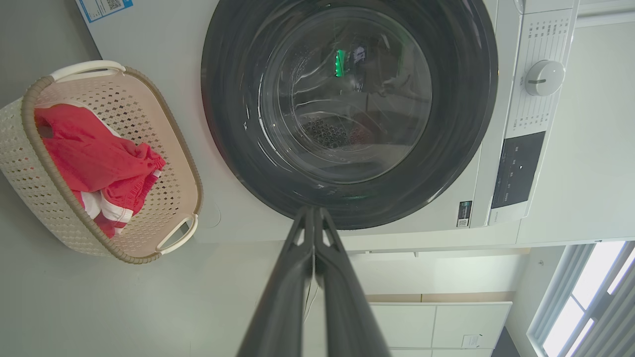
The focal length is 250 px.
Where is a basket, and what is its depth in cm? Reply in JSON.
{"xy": [113, 90], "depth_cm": 38.6}
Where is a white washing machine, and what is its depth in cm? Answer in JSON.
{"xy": [364, 108], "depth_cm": 44.4}
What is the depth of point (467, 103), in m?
0.357
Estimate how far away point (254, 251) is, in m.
1.030
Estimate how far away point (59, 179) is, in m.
0.254
